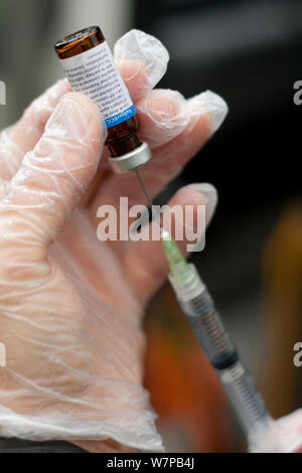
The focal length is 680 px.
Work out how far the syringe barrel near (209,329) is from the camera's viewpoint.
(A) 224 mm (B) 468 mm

(A) 224 mm

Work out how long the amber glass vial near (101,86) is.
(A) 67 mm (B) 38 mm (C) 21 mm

(B) 38 mm

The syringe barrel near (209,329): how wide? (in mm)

10 mm

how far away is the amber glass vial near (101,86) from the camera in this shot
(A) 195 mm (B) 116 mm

(A) 195 mm

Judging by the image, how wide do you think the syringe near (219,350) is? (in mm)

9 mm

